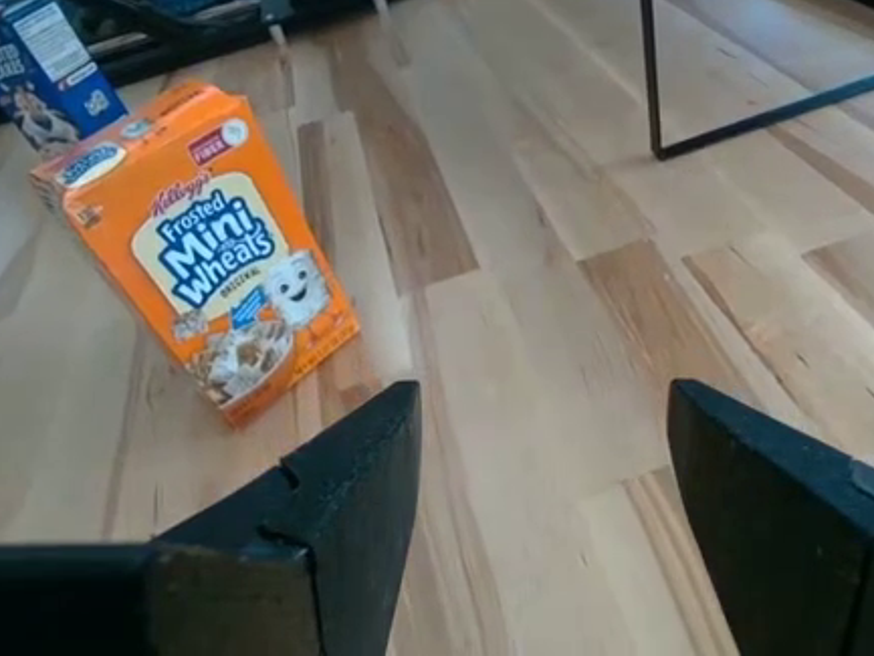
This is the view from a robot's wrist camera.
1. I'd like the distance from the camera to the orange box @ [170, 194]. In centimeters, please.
23
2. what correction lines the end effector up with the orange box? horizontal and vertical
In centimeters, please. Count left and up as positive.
(+12, +1)
